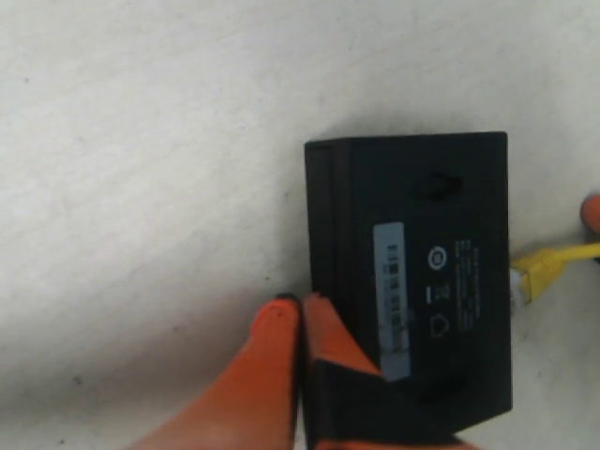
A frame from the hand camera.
In this image, the depth of the spot at pixel x=473, y=14 is roughly 15 centimeters.
The distance from the camera to the spot at pixel x=180, y=327 is 11 centimeters.
The direct distance between the spot at pixel x=124, y=207 and the spot at pixel x=378, y=212 works out to 6 centimeters.
The spot at pixel x=124, y=207 sits 11 centimeters from the camera.
The distance from the camera to the spot at pixel x=22, y=229 is 10 centimeters.
From where the picture was taken, the spot at pixel x=378, y=212 is about 11 centimeters away.
Between the spot at pixel x=207, y=381 and the spot at pixel x=283, y=352, the more distant from the lens is the spot at pixel x=207, y=381.
